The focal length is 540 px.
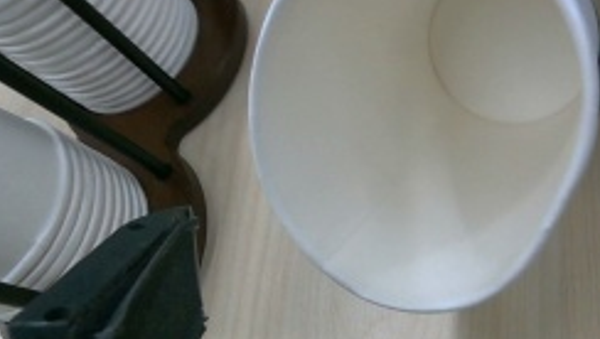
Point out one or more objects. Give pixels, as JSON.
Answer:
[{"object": "cup", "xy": [429, 106]}]

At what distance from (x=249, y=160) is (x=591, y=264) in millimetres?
142

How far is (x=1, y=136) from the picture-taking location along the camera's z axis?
185mm

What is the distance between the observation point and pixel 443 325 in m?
0.171

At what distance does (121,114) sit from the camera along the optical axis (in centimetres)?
26.5

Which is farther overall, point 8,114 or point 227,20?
point 227,20

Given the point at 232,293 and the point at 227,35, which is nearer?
the point at 232,293

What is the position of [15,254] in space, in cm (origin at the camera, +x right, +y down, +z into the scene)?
(-9.1, 2.8, 18.5)

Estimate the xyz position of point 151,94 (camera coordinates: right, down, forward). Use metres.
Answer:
(-0.067, -0.034, 0.259)

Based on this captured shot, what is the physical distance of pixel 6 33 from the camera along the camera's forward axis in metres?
0.220

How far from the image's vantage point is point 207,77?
0.254 m

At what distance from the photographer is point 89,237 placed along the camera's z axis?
20.4cm

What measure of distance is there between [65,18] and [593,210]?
205mm

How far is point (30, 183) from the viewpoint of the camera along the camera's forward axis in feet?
0.614

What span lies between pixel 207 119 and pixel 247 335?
0.343ft

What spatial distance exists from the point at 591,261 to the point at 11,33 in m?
0.225

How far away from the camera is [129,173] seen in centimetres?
23.8

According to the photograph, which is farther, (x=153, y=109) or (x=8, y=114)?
(x=153, y=109)
